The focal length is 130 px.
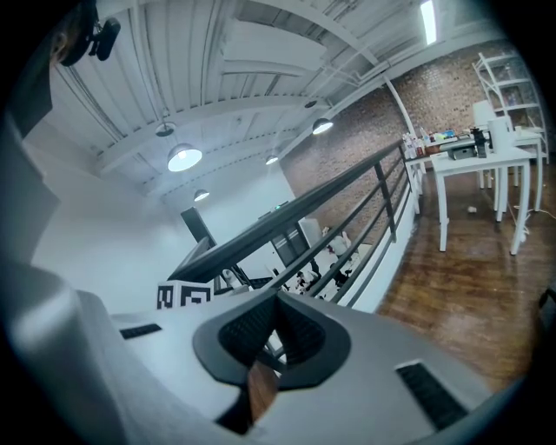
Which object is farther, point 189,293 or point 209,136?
point 209,136

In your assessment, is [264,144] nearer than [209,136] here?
No

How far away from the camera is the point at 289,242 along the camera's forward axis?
7126 mm

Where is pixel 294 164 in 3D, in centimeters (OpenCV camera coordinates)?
(81.2, -260.5, 584.2)

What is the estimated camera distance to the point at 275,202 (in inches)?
253.31

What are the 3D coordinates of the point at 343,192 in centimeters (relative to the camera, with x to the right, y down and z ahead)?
(248.8, -104.9, 459.0)

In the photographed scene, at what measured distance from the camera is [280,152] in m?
6.144

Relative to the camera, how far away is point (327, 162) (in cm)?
446.9

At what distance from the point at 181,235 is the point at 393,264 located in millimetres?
5865

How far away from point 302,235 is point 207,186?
5.511 m

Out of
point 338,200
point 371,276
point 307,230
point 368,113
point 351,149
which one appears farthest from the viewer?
point 307,230

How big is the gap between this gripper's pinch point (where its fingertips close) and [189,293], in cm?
16.4

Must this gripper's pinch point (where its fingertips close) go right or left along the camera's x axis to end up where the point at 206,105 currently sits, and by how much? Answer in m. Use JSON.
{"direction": "left", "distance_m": 1.241}

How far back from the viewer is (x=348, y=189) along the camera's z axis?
434.8cm

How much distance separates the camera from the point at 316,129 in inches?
104.23

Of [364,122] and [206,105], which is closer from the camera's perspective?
[206,105]

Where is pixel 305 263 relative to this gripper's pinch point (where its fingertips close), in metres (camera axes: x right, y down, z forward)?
(0.118, 0.121, 0.398)

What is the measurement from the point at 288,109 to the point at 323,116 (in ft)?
4.159

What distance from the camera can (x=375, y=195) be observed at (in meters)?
3.713

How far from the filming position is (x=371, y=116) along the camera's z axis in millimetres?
2594

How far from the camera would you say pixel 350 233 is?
5210 millimetres

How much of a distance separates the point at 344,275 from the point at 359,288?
4023 mm

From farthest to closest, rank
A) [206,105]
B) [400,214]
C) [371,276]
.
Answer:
[206,105] → [400,214] → [371,276]

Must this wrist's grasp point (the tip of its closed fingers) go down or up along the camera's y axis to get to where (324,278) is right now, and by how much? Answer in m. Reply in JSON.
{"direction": "down", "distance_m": 0.221}

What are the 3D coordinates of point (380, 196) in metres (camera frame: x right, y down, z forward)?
(3.355, -0.762, 3.586)

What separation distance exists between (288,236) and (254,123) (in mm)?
5469

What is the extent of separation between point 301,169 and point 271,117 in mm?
2787
